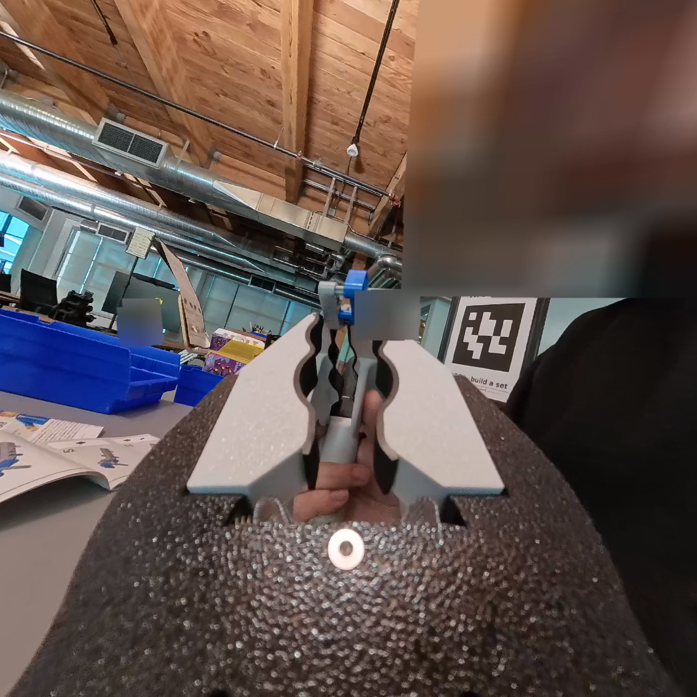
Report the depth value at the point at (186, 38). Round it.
265 centimetres
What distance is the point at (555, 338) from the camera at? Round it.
267 centimetres
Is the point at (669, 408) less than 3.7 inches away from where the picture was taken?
no
